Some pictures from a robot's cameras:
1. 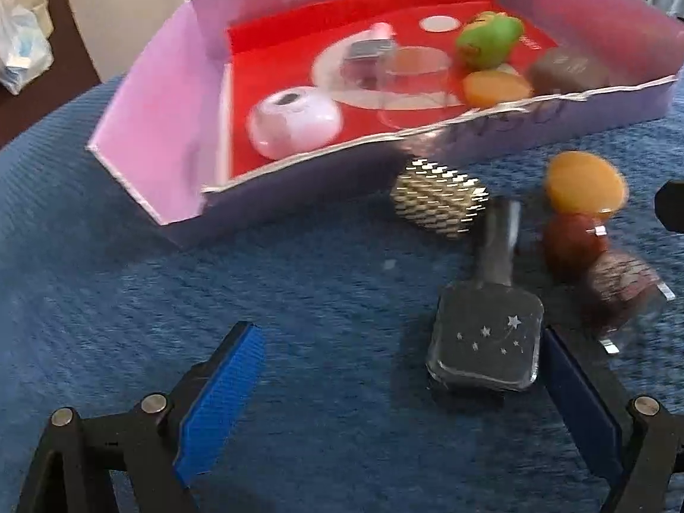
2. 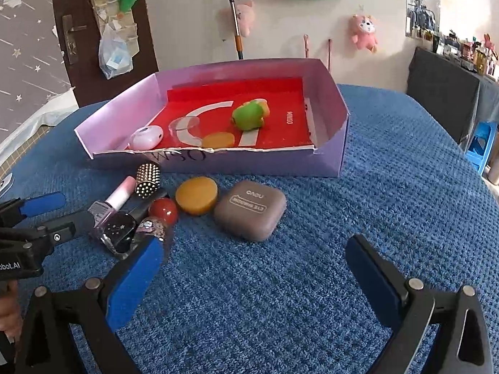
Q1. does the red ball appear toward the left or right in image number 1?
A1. right

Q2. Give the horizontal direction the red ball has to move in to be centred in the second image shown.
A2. right

